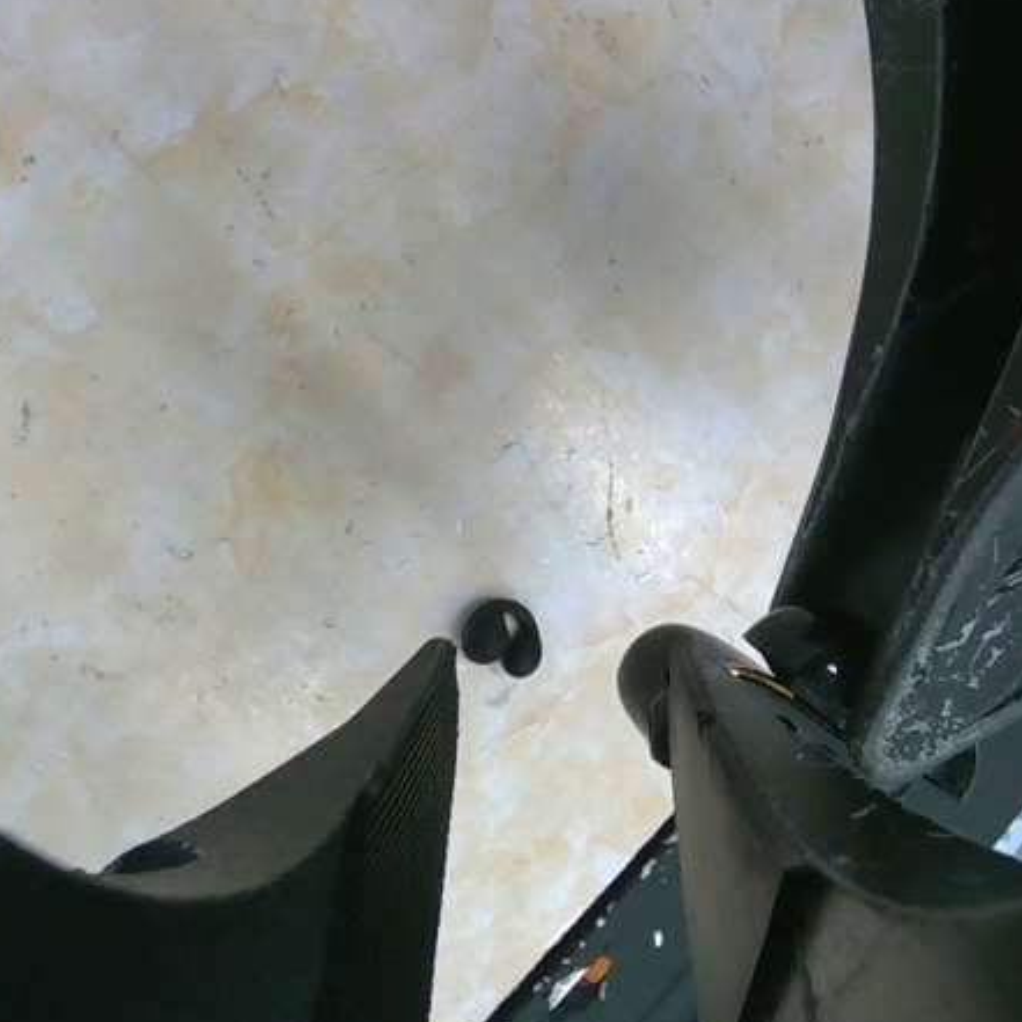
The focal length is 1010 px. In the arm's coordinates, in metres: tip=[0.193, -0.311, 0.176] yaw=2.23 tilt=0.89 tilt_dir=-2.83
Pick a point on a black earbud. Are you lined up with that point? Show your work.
Black earbud: pixel (497, 631)
Going straight down, the gripper lands at: (357, 576)
Offset right in the image ~ 0.041 m
Offset up in the image ~ -0.018 m
Image right, in the arm's axes = (cos(yaw), sin(yaw)) = (cos(2.23), sin(2.23)) = (-0.612, 0.790)
Image up, in the arm's axes = (-sin(yaw), cos(yaw)) = (-0.790, -0.612)
Move = offset right * image right + offset up * image up = 0.041 * (-0.612, 0.790) + (-0.018) * (-0.790, -0.612) = (-0.011, 0.043) m
Target = tip + move = (0.193, -0.311) + (-0.011, 0.043) = (0.182, -0.268) m
Length of the move = sqrt((-0.011)**2 + 0.043**2) = 0.044 m
Lined up (within 0.02 m)? 0.044 >= 0.02, so no
